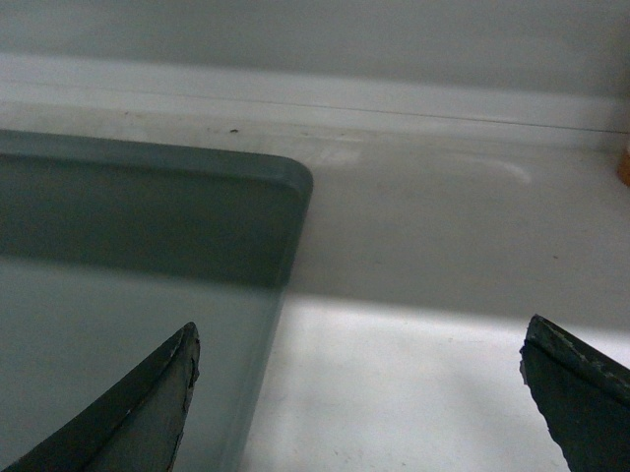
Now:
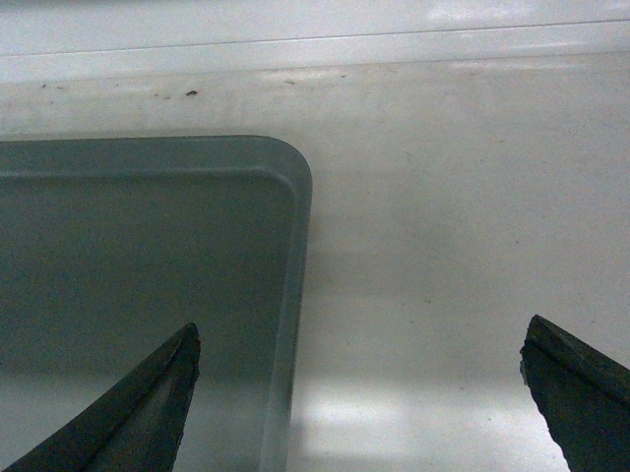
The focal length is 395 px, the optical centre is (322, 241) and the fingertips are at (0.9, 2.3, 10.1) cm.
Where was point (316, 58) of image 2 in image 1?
[326, 121]
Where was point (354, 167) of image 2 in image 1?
[342, 186]
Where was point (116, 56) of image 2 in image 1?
[183, 101]
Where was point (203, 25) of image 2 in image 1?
[248, 88]
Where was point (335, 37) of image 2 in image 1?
[342, 109]
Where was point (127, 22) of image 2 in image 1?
[195, 80]
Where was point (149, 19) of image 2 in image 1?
[210, 79]
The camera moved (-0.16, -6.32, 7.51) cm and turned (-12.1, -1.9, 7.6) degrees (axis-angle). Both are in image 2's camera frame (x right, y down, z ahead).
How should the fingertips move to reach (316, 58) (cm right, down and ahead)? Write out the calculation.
In image 1: (326, 121)
Lens distortion: small
With the camera's turn undone = (326, 121) rotated by (12.1, 1.9, -7.6) degrees = (317, 22)
Parallax in y = 22 − 58 = -36 px
Pixels from centre = 22 − 241 = -219 px
Depth = (focal length × move down − pixels from centre × move ahead) / parallax = (395 × (-6.32) − (-219) × 7.51) / (-36) = (-2496.4 − (-1644.69)) / (-36) = -851.71 / (-36) = 23.7 cm
Right of the camera = (x − centre x) × depth / focal length = (316 − 322) × 23.7 / 395 = -0.4 cm
Down from the camera = (y − centre y) × depth / focal length = (58 − 241) × 23.7 / 395 = -11.0 cm
From the fingertips = (right, down, depth) − fingertips = (-0.4, -11.0, 23.7) − (0.9, 2.3, 10.1) = (-1.3, -13.3, 13.6) cm
Would closing now pinch that exact spot? no
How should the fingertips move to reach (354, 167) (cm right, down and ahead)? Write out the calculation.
In image 1: (342, 186)
Lens distortion: small
With the camera's turn undone = (342, 186) rotated by (12.1, 1.9, -7.6) degrees = (343, 94)
Parallax in y = 94 − 167 = -73 px
Pixels from centre = 94 − 241 = -147 px
Depth = (focal length × move down − pixels from centre × move ahead) / parallax = (395 × (-6.32) − (-147) × 7.51) / (-73) = (-2496.4 − (-1103.97)) / (-73) = -1392.43 / (-73) = 19.1 cm
Right of the camera = (x − centre x) × depth / focal length = (354 − 322) × 19.1 / 395 = 1.5 cm
Down from the camera = (y − centre y) × depth / focal length = (167 − 241) × 19.1 / 395 = -3.6 cm
From the fingertips = (right, down, depth) − fingertips = (1.5, -3.6, 19.1) − (0.9, 2.3, 10.1) = (0.6, -5.9, 9.0) cm
Would closing now pinch that exact spot? no
